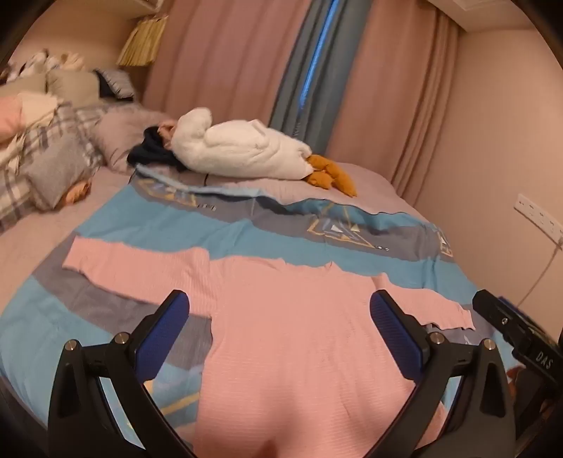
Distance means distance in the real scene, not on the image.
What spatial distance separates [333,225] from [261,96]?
3.333 ft

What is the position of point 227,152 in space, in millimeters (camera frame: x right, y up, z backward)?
(-167, 241, -619)

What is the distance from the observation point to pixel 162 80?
106.6 centimetres

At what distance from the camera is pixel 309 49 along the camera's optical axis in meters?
1.000

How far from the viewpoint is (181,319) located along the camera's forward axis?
0.095 metres

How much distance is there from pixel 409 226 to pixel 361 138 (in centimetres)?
84.4

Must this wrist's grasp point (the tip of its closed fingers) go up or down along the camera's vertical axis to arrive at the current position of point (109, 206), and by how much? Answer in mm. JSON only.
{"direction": "up", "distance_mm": 98}

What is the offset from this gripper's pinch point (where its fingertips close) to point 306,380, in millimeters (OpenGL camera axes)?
(33, -172, -115)

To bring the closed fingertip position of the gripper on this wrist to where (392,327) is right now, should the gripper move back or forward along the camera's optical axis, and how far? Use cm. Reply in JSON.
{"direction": "back", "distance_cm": 4.8}

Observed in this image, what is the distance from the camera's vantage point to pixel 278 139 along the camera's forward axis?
724 mm

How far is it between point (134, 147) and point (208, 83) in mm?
839

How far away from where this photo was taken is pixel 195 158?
0.608 m

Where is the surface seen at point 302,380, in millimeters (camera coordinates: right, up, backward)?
(27, -205, -244)

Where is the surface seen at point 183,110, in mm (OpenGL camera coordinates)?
(-676, 823, -1208)

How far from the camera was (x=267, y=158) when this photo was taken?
68.6 centimetres

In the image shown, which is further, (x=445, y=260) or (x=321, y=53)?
(x=321, y=53)

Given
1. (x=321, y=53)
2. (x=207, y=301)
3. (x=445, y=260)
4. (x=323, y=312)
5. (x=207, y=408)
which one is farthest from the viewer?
(x=321, y=53)

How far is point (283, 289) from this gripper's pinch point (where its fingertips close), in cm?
28.3

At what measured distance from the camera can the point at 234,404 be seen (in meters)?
0.192

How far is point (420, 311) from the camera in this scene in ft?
1.332

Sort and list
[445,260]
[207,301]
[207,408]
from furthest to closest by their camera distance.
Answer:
[445,260] > [207,301] > [207,408]

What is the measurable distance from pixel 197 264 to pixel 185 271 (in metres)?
0.026

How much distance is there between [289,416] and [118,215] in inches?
21.79

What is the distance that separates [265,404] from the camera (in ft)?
0.660

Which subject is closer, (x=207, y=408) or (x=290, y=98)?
(x=207, y=408)

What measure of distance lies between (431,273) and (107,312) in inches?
32.60
